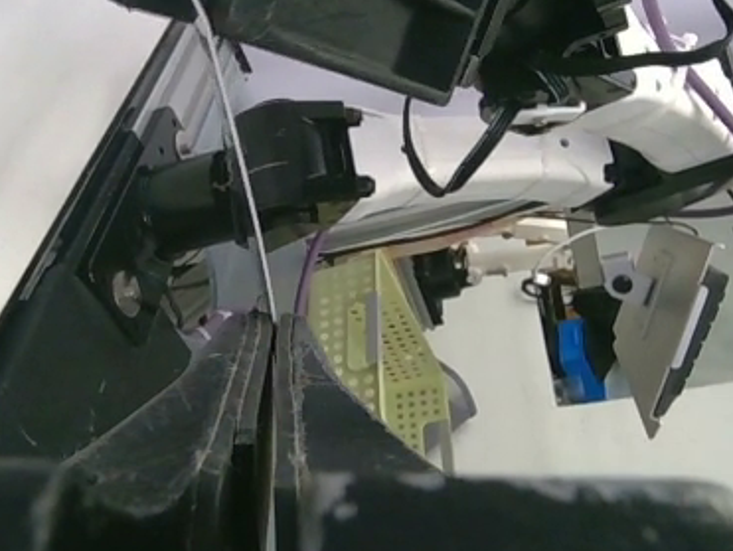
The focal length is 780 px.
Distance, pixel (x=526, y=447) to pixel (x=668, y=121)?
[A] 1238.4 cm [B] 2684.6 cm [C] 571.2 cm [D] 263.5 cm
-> [D]
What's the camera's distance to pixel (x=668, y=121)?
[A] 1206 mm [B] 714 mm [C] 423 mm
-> [C]
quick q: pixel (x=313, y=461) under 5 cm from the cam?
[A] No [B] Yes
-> [A]
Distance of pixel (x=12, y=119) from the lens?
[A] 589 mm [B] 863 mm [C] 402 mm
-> [C]
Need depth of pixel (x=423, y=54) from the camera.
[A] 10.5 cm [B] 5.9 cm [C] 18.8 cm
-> [C]
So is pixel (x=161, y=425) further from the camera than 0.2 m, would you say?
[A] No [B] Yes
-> [A]
